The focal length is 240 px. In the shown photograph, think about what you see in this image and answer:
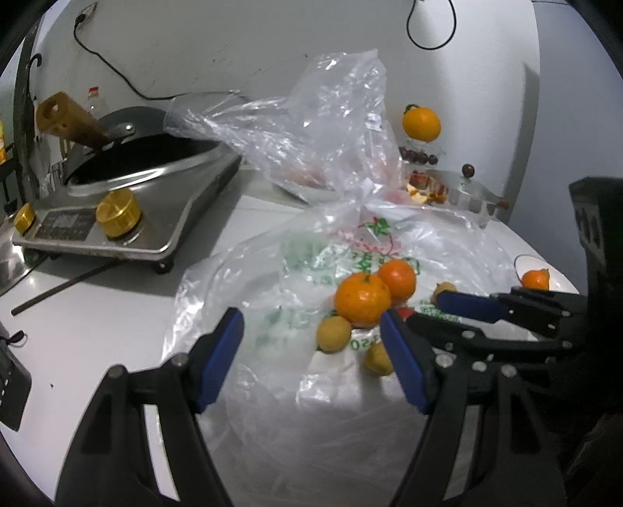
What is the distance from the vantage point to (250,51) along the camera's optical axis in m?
0.408

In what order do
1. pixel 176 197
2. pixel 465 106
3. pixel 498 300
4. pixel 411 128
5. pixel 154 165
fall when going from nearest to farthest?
pixel 498 300 < pixel 176 197 < pixel 154 165 < pixel 411 128 < pixel 465 106

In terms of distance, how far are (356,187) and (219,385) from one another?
23.2 centimetres

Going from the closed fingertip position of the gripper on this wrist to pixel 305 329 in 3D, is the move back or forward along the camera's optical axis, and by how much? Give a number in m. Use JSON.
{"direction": "forward", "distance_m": 0.044}

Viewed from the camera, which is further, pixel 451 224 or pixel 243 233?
pixel 243 233

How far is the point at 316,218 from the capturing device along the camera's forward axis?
0.815 ft

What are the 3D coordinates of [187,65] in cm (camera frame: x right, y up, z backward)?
(-30.0, 45.8, -39.5)

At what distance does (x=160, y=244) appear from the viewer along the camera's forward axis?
147 mm

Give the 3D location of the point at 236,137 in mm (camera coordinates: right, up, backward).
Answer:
(-109, 171, -316)

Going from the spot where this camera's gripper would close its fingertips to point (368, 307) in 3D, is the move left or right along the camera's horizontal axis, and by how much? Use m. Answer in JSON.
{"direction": "right", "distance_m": 0.042}

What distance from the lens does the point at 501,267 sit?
21.5cm

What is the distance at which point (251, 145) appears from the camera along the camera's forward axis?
0.324 meters

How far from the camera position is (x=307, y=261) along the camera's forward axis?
22.9cm

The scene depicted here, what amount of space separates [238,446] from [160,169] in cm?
27.0

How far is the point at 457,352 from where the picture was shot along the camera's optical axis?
9.6 centimetres

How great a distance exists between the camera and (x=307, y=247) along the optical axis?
0.772 feet

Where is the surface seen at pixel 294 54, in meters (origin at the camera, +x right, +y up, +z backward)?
(-0.037, 0.473, -0.428)

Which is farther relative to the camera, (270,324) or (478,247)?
(478,247)

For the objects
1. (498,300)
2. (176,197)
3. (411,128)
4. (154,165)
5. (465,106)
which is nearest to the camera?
(498,300)

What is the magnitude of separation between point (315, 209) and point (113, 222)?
0.197 meters

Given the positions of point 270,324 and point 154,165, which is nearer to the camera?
point 270,324

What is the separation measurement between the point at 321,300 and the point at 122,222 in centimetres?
17.5

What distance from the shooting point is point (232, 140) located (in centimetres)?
31.3

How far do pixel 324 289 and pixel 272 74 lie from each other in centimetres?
52.7

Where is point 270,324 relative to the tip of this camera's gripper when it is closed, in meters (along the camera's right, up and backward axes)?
(-0.030, -0.020, -0.042)

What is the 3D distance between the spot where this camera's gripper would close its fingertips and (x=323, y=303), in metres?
0.070

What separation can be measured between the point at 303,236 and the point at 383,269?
0.283ft
